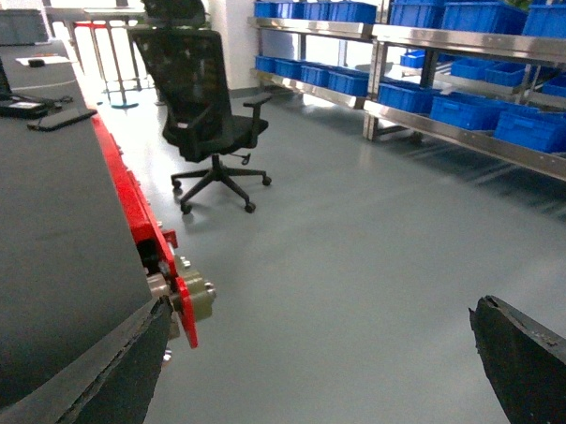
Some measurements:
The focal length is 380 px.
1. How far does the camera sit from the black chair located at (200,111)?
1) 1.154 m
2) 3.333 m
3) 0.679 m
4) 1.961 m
4
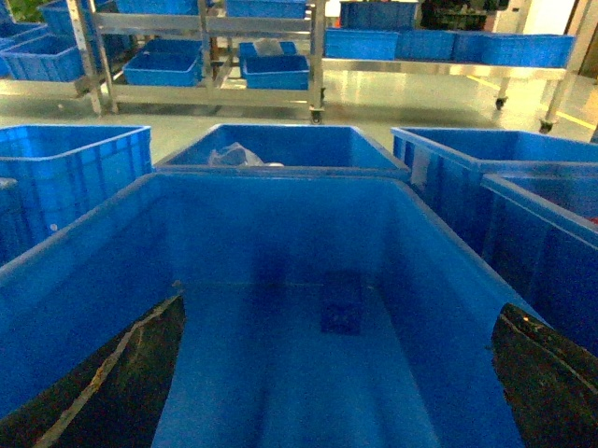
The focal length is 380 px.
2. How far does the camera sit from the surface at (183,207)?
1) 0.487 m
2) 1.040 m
1
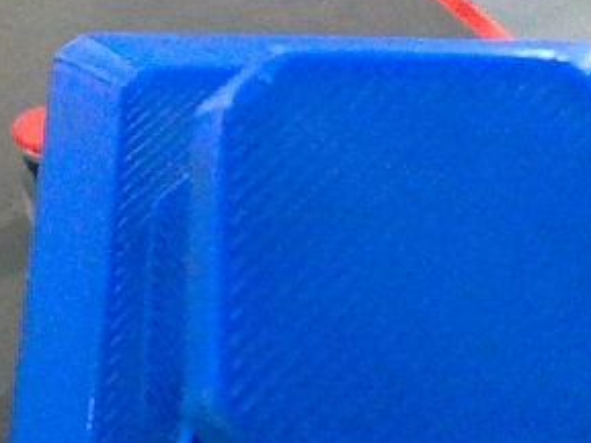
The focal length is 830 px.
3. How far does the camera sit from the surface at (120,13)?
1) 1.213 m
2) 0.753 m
2
